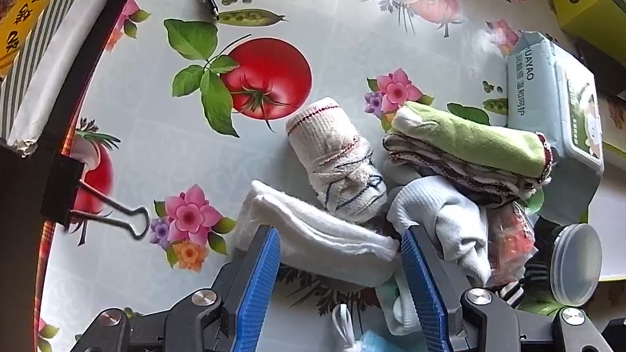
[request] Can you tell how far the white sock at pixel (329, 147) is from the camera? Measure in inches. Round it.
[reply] roughly 8 in
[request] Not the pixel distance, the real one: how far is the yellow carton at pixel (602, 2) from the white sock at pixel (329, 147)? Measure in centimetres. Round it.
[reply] roughly 41 cm
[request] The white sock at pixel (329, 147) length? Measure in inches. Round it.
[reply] roughly 3 in
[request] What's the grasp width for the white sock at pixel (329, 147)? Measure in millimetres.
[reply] roughly 42 mm
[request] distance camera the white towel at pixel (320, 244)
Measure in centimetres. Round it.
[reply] roughly 19 cm
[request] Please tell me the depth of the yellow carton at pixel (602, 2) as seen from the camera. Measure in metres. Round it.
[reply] roughly 0.29 m
